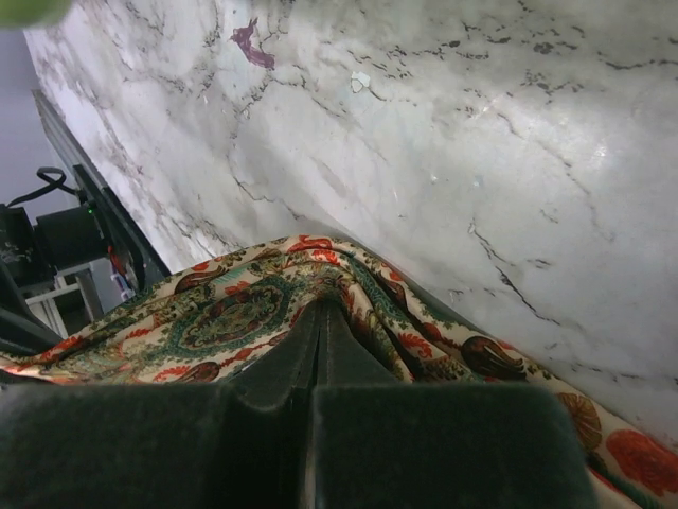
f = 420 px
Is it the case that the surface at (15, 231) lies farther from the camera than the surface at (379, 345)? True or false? True.
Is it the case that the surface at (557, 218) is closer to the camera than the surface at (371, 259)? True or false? True.
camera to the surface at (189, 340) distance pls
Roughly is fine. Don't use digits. Fourteen centimetres.
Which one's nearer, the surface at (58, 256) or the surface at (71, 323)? The surface at (58, 256).
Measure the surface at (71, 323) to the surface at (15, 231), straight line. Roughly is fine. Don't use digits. Two hundred seventy-eight centimetres.
